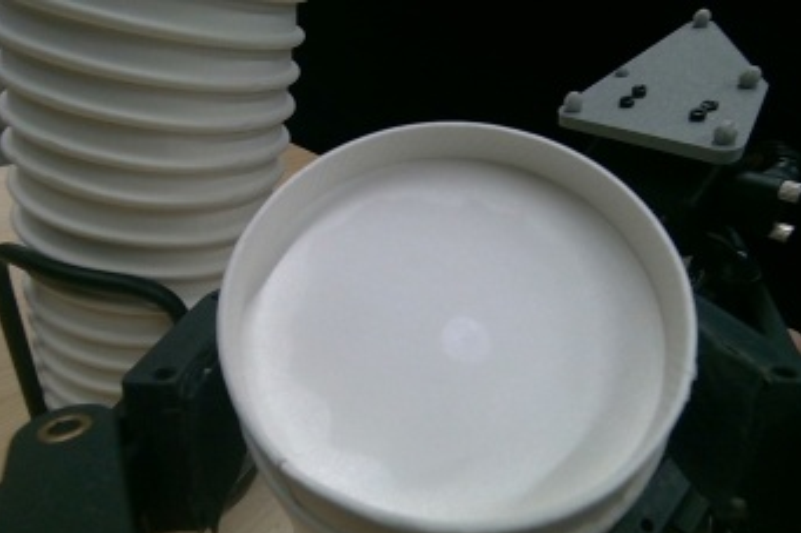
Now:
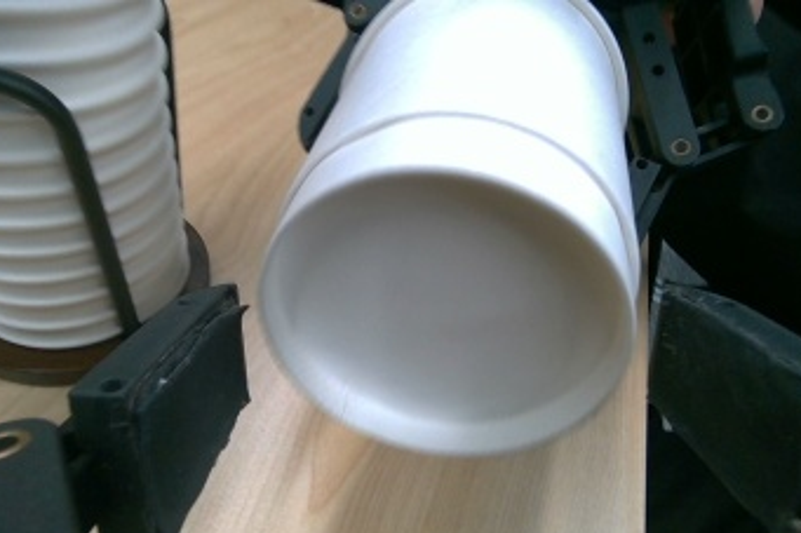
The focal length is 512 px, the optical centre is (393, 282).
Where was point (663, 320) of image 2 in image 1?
on the gripper
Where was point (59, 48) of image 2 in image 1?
[193, 266]
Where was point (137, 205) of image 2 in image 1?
hidden
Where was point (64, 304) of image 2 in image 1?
hidden
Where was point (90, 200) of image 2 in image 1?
hidden
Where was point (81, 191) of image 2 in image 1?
hidden
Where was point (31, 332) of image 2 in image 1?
hidden
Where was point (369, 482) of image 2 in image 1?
out of view
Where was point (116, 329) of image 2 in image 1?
hidden
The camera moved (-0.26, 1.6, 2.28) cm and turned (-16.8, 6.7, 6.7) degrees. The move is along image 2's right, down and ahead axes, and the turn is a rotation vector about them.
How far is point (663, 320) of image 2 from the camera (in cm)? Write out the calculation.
Match in image 1: it moves with the camera, so can't triangulate
Estimated depth ~ 9.0 cm
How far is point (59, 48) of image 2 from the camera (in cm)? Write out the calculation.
Match in image 1: (193, 266)
Lens distortion: small
With the camera's turn undone = (193, 266) rotated by (16.8, -6.7, -6.7) degrees = (98, 135)
Parallax in y = 135 - 48 = 87 px
Pixels from centre = 135 - 282 = -147 px
Depth = (focal length * move down - pixels from centre * move ahead) / parallax = (512 * 1.6 - (-147) * 2.28) / 87 = (819.2 - (-335.16)) / 87 = 1154.36 / 87 = 13.3 cm
